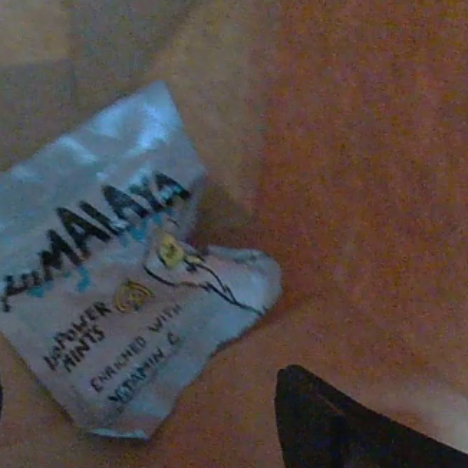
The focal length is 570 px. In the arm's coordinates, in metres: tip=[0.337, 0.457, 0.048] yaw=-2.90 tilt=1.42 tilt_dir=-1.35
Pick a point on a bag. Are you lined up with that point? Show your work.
Bag: pixel (71, 251)
Where the gripper would land if lowered vertically: (134, 417)
Error right in the image ≈ -0.025 m
Error up in the image ≈ 0.061 m
Image right, in the arm's axes = (cos(yaw), sin(yaw)) = (cos(-2.90), sin(-2.90)) = (-0.971, -0.239)
Image up, in the arm's axes = (-sin(yaw), cos(yaw)) = (0.239, -0.971)
Move = error right · image right + error up · image up = -0.025 · (-0.971, -0.239) + 0.061 · (0.239, -0.971) = (0.039, -0.053) m
New position = tip + move = (0.337, 0.457) + (0.039, -0.053) = (0.376, 0.404) m
Distance to move = √(0.039² + (-0.053)²) = 0.066 m
Lined up (within 0.02 m)? 0.066 ≥ 0.02, so no
